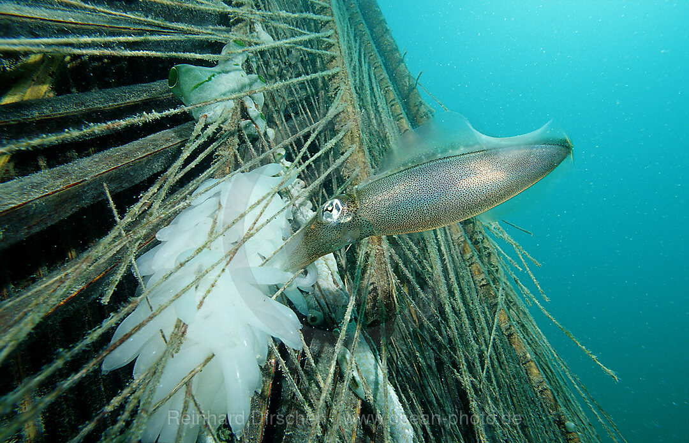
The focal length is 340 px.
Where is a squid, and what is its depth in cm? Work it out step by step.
Position in the image: (430, 185)
Opposite edges: (286, 245), (563, 133)
Size in pixels = sqrt((563 - 286)^2 + (245 - 133)^2) = 299 px
Actual size ≈ 28.0 cm
Distance = focal length * actual size / size in pixels = 340 * 28.0 / 299 = 31.8 cm
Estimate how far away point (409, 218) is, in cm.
30.9
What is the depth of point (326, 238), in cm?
31.7
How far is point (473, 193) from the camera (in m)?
0.30
